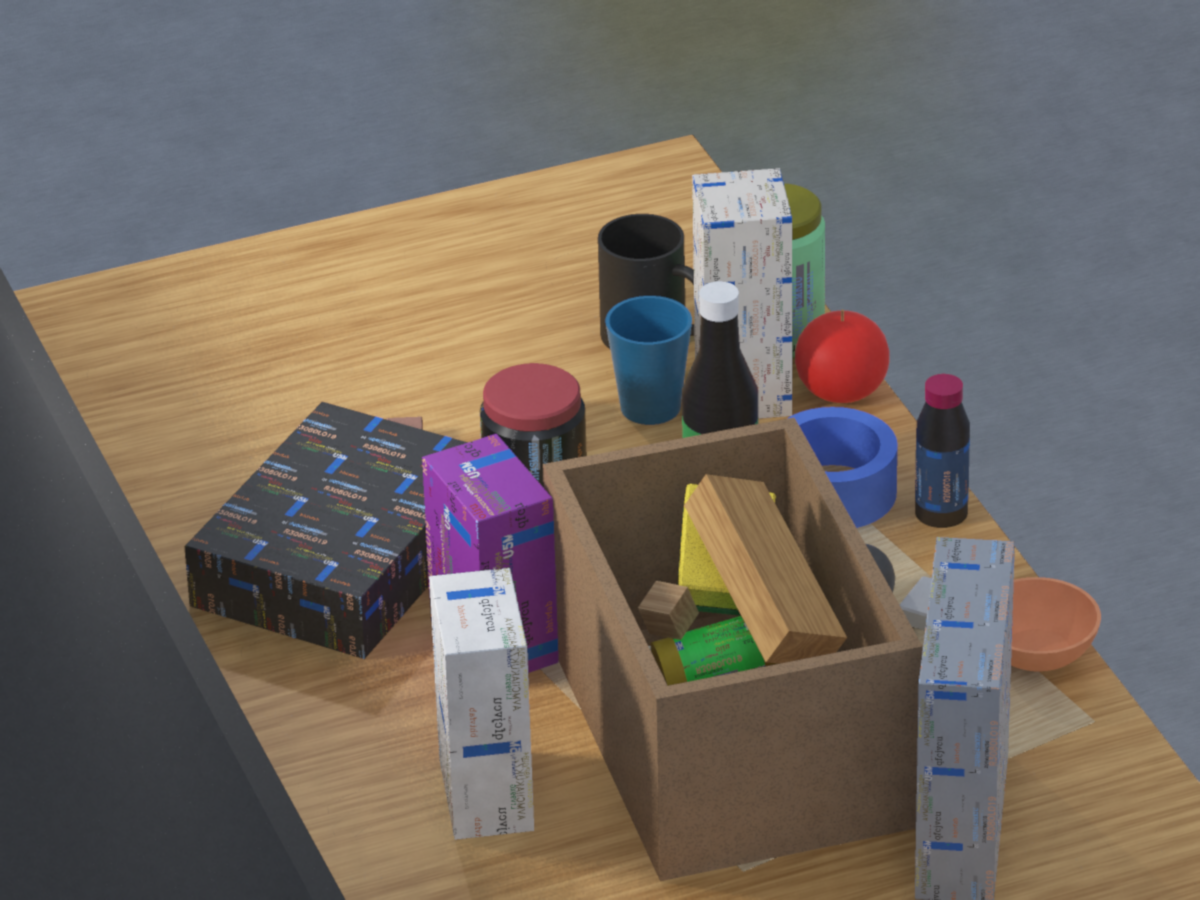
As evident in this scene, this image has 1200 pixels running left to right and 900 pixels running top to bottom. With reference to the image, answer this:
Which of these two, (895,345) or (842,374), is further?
(895,345)

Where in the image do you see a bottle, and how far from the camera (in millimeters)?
(942, 454), 4002 millimeters

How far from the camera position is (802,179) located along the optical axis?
18.802ft

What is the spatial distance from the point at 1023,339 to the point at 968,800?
189.1 centimetres

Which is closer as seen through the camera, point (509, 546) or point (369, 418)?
point (509, 546)

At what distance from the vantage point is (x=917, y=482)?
403.6 centimetres

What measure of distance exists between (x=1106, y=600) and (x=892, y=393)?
3.096ft

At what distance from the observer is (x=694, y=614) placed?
3749 mm

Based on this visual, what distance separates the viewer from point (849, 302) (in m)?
5.527

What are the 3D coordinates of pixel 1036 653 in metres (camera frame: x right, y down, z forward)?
(0.332, 0.155, 3.849)

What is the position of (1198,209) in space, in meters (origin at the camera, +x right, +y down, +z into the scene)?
(0.669, -0.269, 5.662)

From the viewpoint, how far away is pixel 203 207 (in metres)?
5.712

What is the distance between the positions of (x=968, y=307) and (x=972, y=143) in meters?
0.335

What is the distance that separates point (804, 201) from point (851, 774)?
0.667 metres

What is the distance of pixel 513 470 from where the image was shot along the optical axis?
12.631 ft

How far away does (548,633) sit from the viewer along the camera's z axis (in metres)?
3.891

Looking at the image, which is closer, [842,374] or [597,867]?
[597,867]

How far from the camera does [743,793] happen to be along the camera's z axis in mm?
3675
